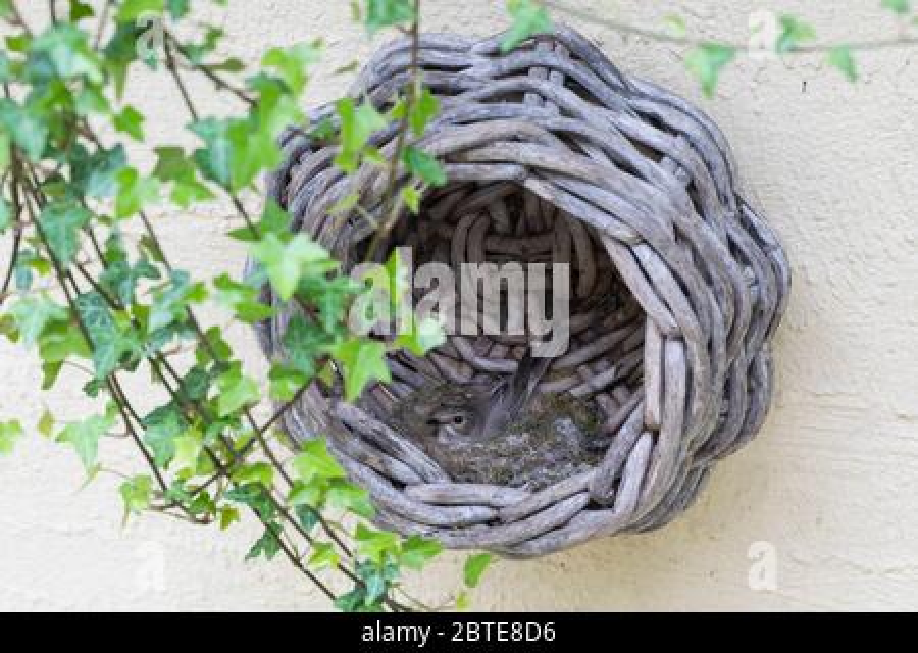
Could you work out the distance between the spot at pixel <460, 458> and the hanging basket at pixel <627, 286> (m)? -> 0.19 m
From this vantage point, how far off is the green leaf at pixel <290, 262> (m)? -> 1.24 m
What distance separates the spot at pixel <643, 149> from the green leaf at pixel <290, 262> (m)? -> 0.39 m
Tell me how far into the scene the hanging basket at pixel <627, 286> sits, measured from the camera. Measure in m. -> 1.65 m
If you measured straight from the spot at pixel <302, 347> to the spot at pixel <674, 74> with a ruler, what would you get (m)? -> 0.48 m
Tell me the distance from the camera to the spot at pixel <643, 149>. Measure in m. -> 1.54 m
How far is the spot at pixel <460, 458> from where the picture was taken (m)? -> 1.64 m
